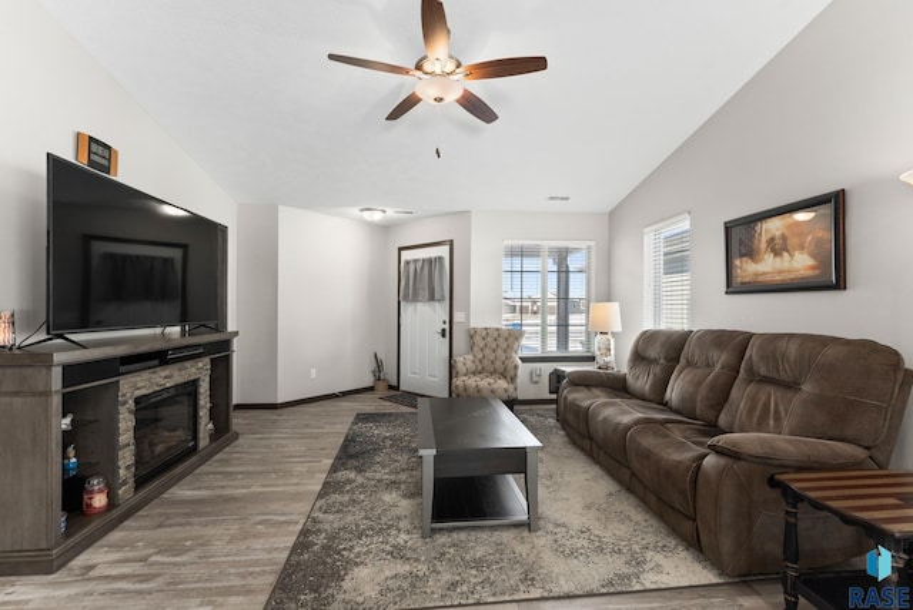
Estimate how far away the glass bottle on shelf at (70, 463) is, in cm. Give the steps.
Edges: (70, 444), (70, 477)
Actual span: about 17.9 cm
Span in pixels = 477 - 444 = 33 px
Focal length: about 410 px
Depth = focal length * actual span / span in pixels = 410 * 17.9 / 33 = 222.4 cm
